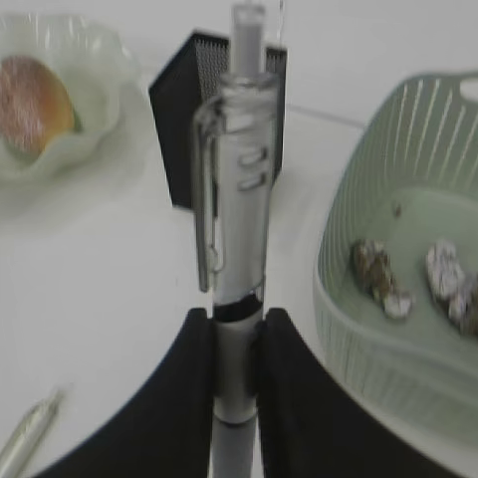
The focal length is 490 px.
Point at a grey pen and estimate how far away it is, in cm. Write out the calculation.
Location: (19, 448)
Endpoints: (16, 429), (38, 442)
Size in pixels = √((38 − 16)² + (442 − 429)²) = 26 px
Physical size ≈ 1.6 cm
Distance = focal length × physical size ÷ size in pixels = 490 × 1.6 ÷ 26 = 30.2 cm
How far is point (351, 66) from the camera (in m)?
0.501
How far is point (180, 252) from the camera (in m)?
0.367
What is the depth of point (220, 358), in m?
0.111
